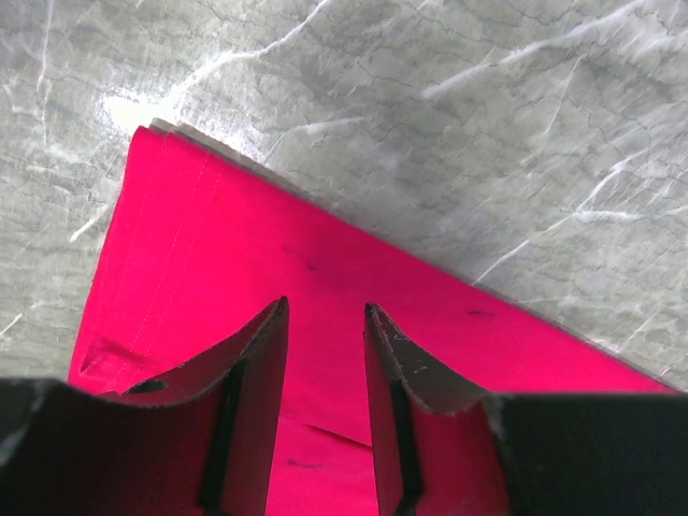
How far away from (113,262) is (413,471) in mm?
159

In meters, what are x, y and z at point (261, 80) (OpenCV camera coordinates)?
(-0.028, -0.063, 0.145)

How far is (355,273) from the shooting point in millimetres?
183

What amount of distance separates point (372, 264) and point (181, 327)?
0.091 metres

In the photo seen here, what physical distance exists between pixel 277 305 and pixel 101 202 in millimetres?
86

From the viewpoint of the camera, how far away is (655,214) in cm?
17.8

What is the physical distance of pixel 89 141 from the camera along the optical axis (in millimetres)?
152

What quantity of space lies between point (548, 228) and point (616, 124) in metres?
0.046

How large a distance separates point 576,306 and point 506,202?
70 millimetres

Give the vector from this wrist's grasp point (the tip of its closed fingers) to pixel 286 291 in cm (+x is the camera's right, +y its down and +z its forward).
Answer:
(-1.9, -0.4, 3.6)

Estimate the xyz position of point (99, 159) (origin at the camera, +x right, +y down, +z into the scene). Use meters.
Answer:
(-0.091, -0.038, 0.155)

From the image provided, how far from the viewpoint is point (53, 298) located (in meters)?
0.183

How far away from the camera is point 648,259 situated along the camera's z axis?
189 millimetres

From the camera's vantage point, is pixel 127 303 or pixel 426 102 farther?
pixel 127 303

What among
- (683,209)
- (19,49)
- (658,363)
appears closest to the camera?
(19,49)

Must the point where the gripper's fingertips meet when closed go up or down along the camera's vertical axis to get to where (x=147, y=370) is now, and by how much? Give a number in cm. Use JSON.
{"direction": "down", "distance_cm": 3.5}

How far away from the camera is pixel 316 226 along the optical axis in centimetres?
16.9

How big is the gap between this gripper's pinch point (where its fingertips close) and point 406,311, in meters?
0.057

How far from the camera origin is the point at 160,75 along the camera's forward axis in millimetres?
143

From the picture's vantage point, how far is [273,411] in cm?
12.1

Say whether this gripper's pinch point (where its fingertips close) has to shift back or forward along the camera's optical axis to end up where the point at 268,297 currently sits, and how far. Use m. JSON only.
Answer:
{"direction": "forward", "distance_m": 0.037}

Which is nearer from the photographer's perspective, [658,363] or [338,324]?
[338,324]

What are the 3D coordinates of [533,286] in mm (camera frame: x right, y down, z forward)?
(88, 12, 192)

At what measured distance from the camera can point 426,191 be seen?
6.60 inches

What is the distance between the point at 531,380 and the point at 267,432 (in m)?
0.160

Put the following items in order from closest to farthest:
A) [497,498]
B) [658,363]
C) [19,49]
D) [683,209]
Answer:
[497,498] < [19,49] < [683,209] < [658,363]

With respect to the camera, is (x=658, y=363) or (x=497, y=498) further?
(x=658, y=363)
